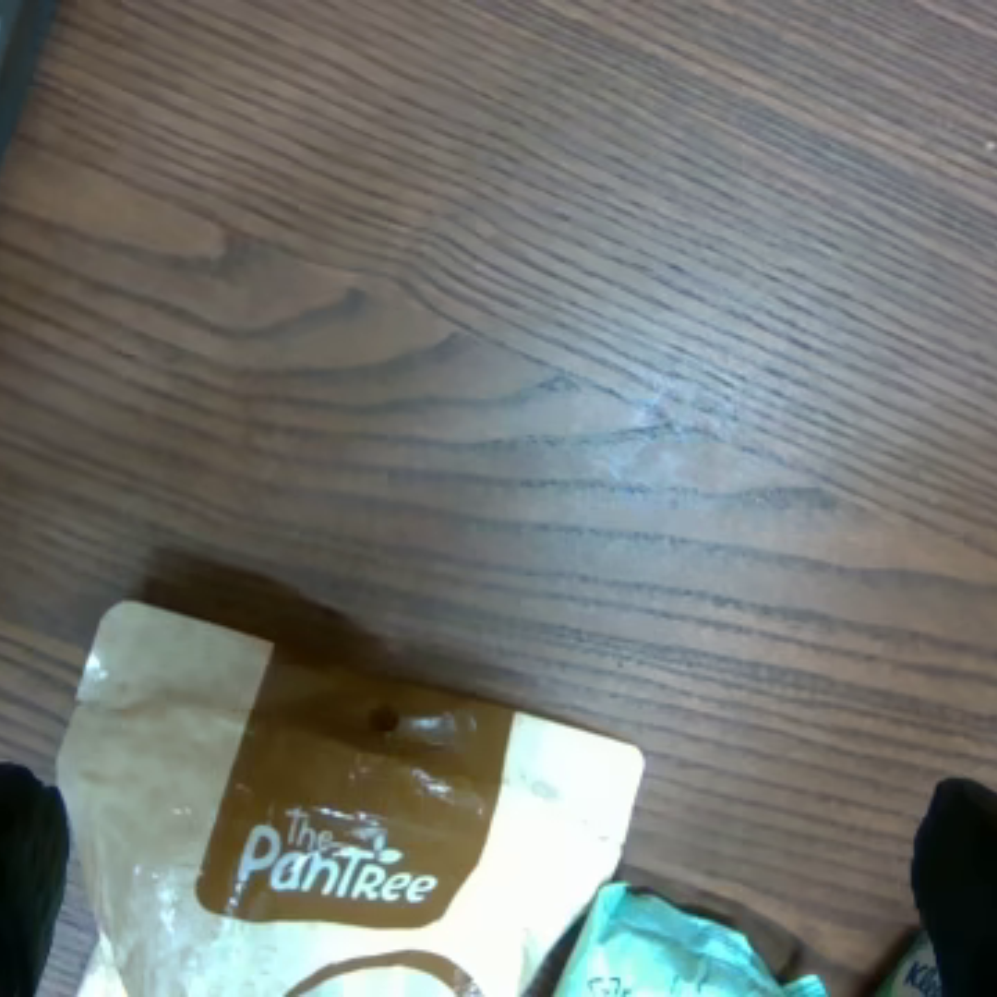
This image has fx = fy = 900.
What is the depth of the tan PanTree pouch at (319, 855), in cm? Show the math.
Actual size ≈ 14.2 cm
Edge pixels: (58, 782), (567, 925)
Size in pixels = sqrt((567 - 58)^2 + (925 - 782)^2) = 529 px
Depth = focal length * actual size / size in pixels = 900 * 14.2 / 529 = 24.2 cm
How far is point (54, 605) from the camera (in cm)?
25.0
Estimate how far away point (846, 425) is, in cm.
25.8
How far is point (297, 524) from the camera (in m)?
0.252
